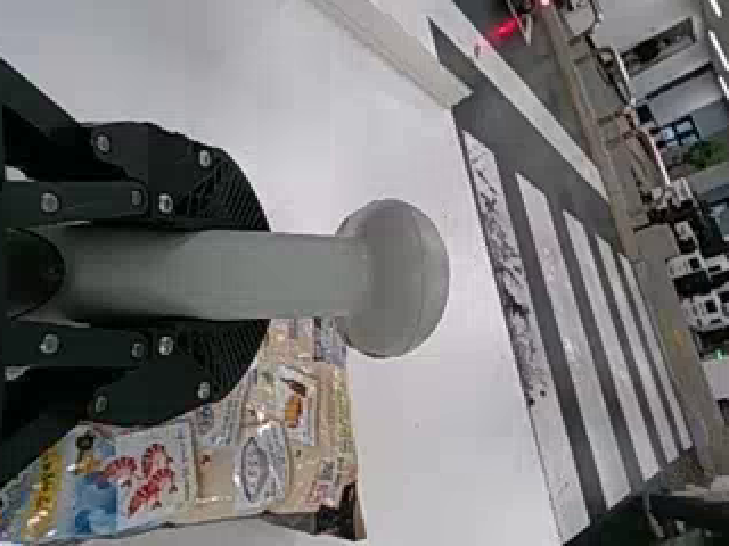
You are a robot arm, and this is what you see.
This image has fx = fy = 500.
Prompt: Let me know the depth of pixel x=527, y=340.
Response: From the lens, pixel x=527, y=340 is about 2.60 m away.

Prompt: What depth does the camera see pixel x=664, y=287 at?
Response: Relative to the camera, pixel x=664, y=287 sits at a depth of 6.69 m.

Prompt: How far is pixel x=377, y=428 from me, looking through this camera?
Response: The estimated depth of pixel x=377, y=428 from the camera is 0.41 m.

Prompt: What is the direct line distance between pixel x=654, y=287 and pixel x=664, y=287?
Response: The direct distance between pixel x=654, y=287 and pixel x=664, y=287 works out to 0.60 m.

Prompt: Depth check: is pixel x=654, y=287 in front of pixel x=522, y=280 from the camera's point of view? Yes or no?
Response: No.

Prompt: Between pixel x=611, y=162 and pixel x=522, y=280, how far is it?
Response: The actual distance between pixel x=522, y=280 and pixel x=611, y=162 is close to 4.60 m.

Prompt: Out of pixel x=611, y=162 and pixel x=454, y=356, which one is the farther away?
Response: For pixel x=611, y=162 versus pixel x=454, y=356, the deeper object is pixel x=611, y=162.

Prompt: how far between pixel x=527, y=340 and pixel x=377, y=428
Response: The direct distance between pixel x=527, y=340 and pixel x=377, y=428 works out to 2.37 m.

